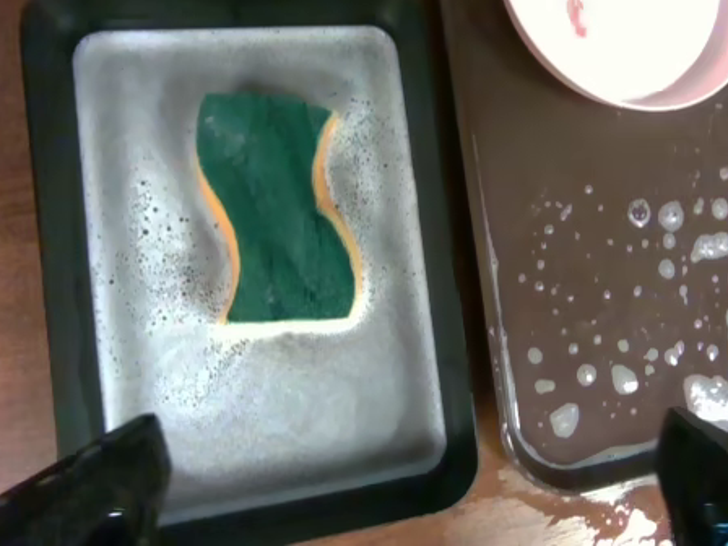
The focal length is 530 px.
alignment offset from the tool axis to the sponge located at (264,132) (inches; use signs: + is left and up) = [3.0, 0.5]
the wet tray located at (683,246) side relative to gripper (left/right) = right
fingertips to the sponge along approach axis (inches) = 7.5
the wet tray located at (683,246) along-axis offset from the gripper tips (inches) = 9.5
